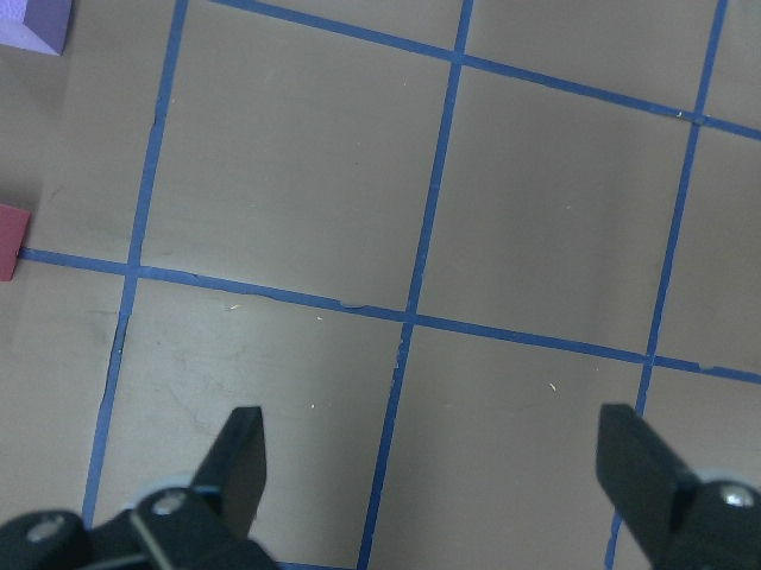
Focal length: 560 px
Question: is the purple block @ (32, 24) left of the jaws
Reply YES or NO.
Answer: YES

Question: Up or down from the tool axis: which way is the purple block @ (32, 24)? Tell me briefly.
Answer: Move up.

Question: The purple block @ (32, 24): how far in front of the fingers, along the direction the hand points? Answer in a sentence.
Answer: The along-axis distance from the fingertips to the purple block @ (32, 24) works out to 28.4 cm.

